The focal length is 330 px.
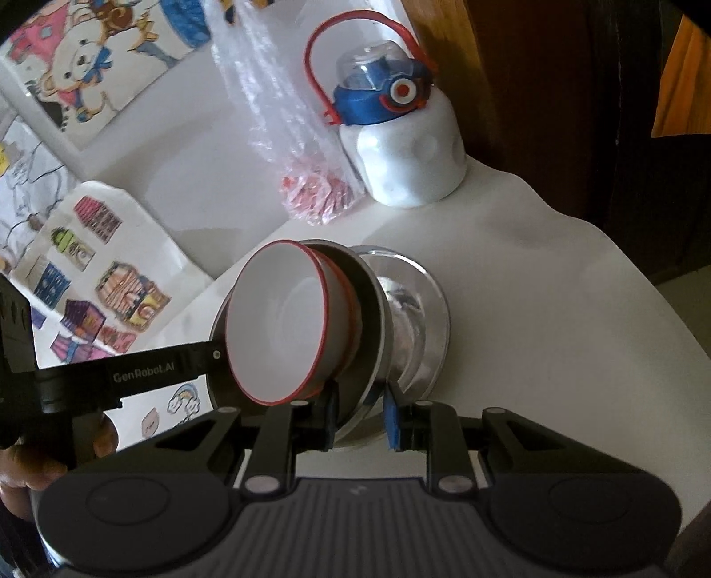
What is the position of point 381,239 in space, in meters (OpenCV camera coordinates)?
(0.021, -0.066, 0.313)

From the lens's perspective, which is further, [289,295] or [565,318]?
[565,318]

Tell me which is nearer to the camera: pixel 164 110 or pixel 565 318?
pixel 565 318

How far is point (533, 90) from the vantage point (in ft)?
0.85

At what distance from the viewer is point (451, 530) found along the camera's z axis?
0.142 ft

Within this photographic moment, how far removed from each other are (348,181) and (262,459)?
289 millimetres

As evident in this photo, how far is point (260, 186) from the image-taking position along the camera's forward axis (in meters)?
0.36

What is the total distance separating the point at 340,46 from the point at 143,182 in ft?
0.80

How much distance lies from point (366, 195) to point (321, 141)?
0.345 ft

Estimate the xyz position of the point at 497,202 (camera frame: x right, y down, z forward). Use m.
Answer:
(0.125, -0.096, 0.272)

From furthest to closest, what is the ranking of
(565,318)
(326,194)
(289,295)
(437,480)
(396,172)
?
(326,194)
(396,172)
(565,318)
(289,295)
(437,480)

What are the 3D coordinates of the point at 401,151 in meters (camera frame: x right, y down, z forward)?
(0.035, -0.133, 0.259)

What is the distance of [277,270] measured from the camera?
0.558 ft

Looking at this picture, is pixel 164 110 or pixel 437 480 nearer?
pixel 437 480

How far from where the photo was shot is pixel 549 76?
251 millimetres

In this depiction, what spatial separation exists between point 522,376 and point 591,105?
1.288ft

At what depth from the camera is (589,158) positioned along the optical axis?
1.216 ft

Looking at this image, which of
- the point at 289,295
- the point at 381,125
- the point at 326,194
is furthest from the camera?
the point at 326,194

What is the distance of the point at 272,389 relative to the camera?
0.15 metres

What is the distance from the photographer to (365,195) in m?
0.35

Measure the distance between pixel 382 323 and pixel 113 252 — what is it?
354mm

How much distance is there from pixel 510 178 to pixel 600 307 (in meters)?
0.15

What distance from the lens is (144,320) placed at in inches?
15.10
